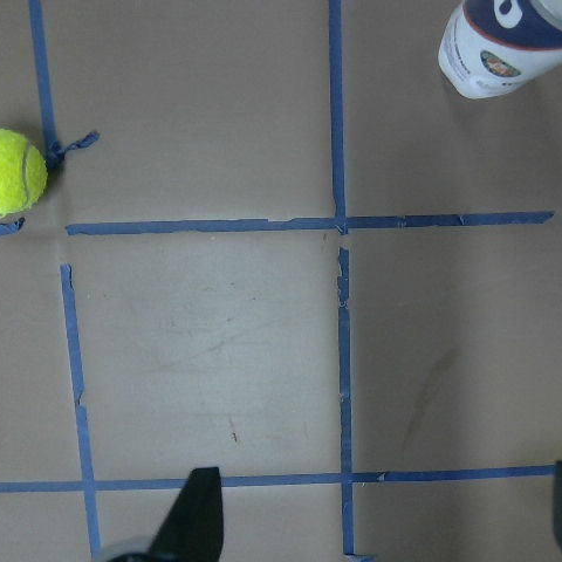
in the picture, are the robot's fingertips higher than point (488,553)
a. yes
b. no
a. yes
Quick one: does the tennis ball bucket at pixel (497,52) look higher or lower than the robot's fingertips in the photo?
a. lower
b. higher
b. higher
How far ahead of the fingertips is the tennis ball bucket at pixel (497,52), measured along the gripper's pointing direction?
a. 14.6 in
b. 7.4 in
b. 7.4 in
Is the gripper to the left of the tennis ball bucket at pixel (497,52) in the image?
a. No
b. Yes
b. Yes
